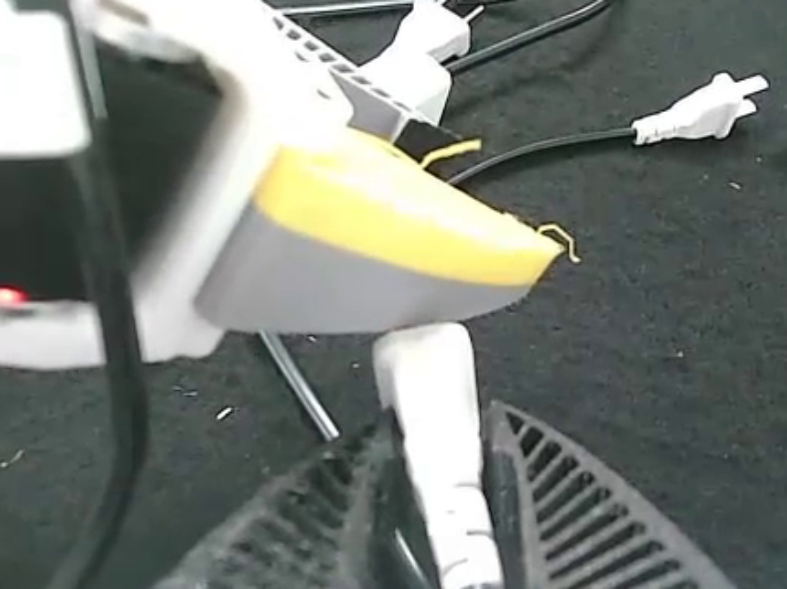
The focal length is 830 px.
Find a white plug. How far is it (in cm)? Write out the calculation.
Pixel: (707, 114)
Opposite edges: (690, 93), (716, 138)
Size in pixels = sqrt((716 - 690)^2 + (138 - 93)^2) = 52 px
True size ≈ 1.9 cm
Distance = focal length * true size / size in pixels = 830 * 1.9 / 52 = 30.3 cm
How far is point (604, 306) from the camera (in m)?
0.249
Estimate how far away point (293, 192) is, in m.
0.090
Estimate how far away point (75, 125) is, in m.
0.077
